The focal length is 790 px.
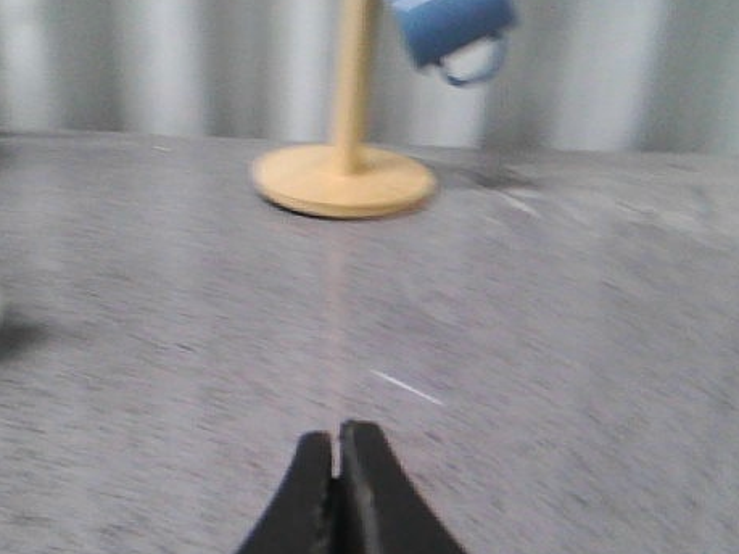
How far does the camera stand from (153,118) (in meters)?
0.68

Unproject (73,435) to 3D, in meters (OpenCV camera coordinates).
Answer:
(-0.111, 0.059, 0.294)

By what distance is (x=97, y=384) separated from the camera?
12.85 inches

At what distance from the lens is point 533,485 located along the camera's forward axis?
27.8 cm

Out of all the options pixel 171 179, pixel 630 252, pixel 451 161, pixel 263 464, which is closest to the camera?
pixel 263 464

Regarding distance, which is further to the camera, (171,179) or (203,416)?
(171,179)

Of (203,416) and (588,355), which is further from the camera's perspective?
(588,355)

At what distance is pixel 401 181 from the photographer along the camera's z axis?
0.53 meters

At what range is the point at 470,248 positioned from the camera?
470 mm

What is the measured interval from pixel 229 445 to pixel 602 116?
493 millimetres

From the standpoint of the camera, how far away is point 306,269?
437 millimetres

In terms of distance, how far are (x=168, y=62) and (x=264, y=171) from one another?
18.6cm

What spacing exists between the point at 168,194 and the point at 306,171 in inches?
3.88

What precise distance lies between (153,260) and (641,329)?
0.26m

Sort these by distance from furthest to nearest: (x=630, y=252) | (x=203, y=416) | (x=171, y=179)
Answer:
(x=171, y=179), (x=630, y=252), (x=203, y=416)

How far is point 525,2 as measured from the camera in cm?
63.2

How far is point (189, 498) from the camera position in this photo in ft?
0.87

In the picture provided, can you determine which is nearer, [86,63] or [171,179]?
[171,179]

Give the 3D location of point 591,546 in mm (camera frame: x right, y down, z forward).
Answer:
(70, 85, 253)

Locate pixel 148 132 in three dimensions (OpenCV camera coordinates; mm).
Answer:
(-194, -127, 686)

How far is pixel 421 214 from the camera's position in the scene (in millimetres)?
518

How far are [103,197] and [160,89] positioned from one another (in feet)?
0.55

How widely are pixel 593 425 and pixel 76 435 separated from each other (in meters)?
0.20
